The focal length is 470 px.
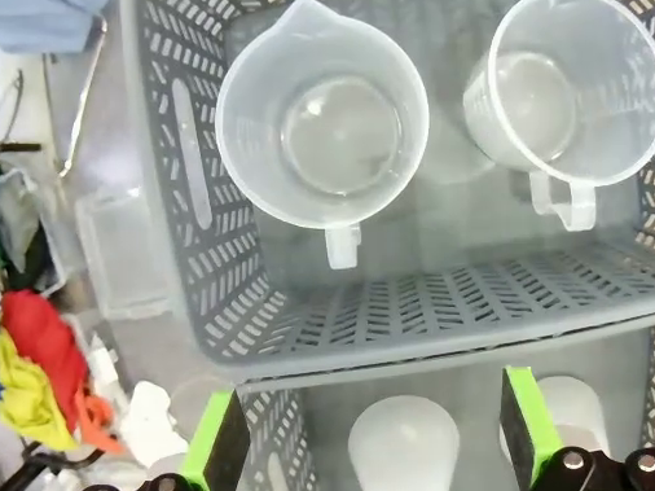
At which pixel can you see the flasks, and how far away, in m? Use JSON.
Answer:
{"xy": [403, 461], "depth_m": 0.274}

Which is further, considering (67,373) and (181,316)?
(67,373)

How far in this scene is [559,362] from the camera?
1.042 ft

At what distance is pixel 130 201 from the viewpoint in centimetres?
126.5

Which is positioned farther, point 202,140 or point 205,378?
point 205,378

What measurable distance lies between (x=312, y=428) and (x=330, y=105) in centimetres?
24.0

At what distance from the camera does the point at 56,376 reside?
45.09 inches

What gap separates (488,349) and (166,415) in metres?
1.367

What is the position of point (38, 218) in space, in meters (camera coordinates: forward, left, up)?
(1.165, 0.824, 0.083)

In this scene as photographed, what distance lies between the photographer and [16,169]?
1172 millimetres

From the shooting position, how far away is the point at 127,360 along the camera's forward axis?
135.7 cm

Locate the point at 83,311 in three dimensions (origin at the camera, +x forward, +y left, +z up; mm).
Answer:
(1301, 749, -198)

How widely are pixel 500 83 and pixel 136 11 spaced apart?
0.228 meters

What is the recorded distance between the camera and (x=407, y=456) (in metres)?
0.278

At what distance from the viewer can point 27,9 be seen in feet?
2.843

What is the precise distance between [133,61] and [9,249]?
50.57 inches

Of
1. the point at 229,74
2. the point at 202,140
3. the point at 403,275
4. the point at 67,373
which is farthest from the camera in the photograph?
the point at 67,373

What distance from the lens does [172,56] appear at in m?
0.232
